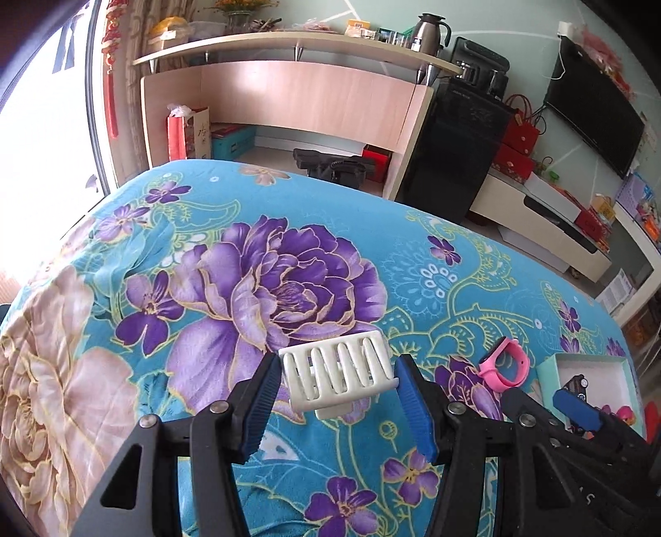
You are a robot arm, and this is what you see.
how far away is the point at <519, 181> from the camera in this shot
Measure in centimeters.
105.5
More than 50 cm between the camera and the point at <369, 110>?
Yep
Say which is nearer to the lens: the point at <419, 112> or the point at <141, 257>.
point at <141, 257>
Let me check the distance from the point at <190, 264> to the point at <141, 257>. Measure in centimeters.
5.9
How far off is the point at <432, 119> from whoever took this picture? Measure in centimeters.
87.4
